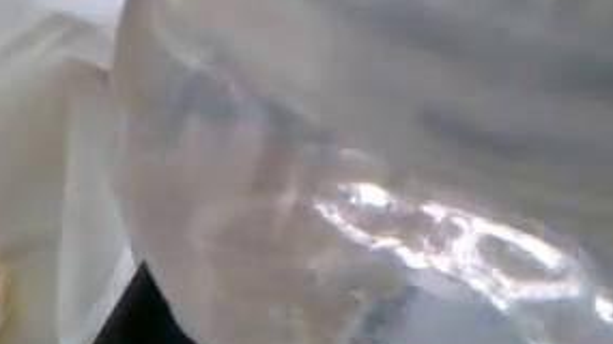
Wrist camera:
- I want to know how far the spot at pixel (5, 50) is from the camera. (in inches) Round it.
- 16 in
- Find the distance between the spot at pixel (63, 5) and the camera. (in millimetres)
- 382 mm
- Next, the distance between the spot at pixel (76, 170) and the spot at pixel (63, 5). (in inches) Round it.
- 4 in
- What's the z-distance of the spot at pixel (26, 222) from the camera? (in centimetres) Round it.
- 39 cm
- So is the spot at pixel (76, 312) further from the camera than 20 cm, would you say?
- Yes
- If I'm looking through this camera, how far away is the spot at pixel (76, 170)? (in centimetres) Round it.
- 40 cm
